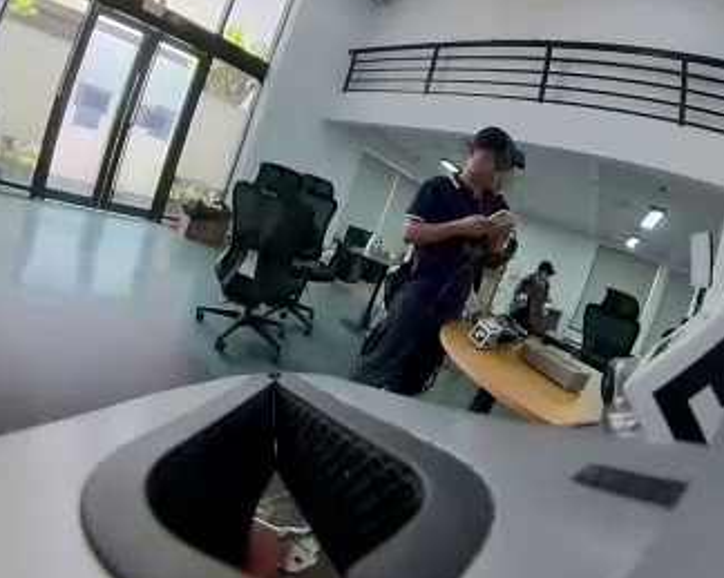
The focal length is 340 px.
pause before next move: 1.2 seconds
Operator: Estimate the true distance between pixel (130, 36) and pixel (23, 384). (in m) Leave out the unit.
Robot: 4.05
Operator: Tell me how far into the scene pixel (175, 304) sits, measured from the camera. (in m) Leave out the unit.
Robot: 2.22
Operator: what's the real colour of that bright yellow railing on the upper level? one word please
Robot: black
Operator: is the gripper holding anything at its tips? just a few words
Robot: nothing visible at the tips
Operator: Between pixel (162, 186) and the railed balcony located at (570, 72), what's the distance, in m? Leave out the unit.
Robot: 5.36
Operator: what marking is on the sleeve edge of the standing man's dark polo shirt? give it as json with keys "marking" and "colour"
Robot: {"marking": "stripe", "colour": "white"}
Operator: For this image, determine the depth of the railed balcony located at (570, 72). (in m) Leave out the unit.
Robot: 3.31
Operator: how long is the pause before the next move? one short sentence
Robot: the pause is 1.2 seconds.
